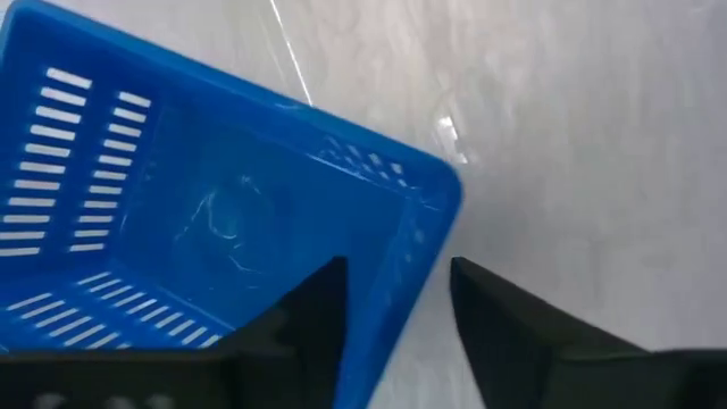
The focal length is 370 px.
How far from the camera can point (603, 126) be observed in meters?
0.149

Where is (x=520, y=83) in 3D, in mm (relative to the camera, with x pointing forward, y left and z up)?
(155, -65, 53)

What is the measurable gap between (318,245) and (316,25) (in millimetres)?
102

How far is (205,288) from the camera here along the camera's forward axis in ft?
0.586

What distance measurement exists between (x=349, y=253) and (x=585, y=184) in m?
0.104

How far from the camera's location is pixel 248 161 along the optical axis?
0.169 m

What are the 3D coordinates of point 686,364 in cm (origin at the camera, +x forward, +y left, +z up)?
(3.6, -3.2, -1.5)

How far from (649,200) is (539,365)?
12.4cm

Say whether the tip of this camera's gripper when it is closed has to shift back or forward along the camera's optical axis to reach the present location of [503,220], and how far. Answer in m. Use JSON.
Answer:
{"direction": "forward", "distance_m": 0.047}

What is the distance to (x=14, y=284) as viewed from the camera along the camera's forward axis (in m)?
0.145

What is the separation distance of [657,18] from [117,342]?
24.8 centimetres

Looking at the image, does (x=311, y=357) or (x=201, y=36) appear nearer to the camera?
(x=311, y=357)

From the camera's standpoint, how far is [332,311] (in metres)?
0.079

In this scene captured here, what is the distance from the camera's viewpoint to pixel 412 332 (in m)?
0.167

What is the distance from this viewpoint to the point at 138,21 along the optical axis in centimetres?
18.5

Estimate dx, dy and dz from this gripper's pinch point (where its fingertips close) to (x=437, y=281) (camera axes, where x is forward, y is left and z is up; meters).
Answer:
(0.055, -0.022, -0.014)

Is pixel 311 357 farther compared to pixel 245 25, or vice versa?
pixel 245 25

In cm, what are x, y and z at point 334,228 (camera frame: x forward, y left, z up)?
(16.4, 1.4, -0.9)

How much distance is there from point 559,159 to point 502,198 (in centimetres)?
2.8

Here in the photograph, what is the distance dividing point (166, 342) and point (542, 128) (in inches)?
7.05

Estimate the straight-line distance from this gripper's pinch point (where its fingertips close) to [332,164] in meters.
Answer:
0.066

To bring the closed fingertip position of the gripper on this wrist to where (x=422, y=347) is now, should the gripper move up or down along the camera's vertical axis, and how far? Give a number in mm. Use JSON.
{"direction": "down", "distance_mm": 44}

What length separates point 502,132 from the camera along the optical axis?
156 mm

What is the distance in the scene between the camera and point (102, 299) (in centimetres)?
15.7

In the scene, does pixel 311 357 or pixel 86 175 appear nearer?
pixel 311 357
